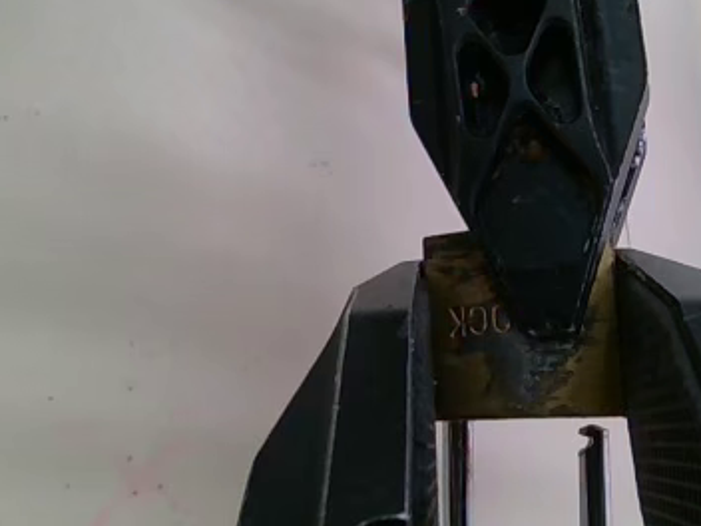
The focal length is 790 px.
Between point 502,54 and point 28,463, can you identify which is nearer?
point 502,54

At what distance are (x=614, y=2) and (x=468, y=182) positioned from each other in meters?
0.028

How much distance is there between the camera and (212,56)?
20.8cm

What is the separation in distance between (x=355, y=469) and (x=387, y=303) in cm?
2.2

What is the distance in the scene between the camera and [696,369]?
0.219 ft

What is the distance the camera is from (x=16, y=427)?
151 mm

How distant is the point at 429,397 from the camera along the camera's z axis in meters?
0.077

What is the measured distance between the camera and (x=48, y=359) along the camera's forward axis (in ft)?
0.520

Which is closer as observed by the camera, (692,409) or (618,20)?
(692,409)

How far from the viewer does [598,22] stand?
9.1 centimetres

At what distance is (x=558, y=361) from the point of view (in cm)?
9.1

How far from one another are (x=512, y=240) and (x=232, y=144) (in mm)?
125

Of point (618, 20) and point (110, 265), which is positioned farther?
point (110, 265)

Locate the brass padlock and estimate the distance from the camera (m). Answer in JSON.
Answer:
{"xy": [478, 333], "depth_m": 0.093}

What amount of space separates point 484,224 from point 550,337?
1.5cm

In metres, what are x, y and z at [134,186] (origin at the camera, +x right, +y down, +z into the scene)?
(-0.048, -0.017, 0.181)

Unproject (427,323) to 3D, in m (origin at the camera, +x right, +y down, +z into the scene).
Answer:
(0.009, 0.007, 0.088)

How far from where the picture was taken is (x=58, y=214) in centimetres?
16.8
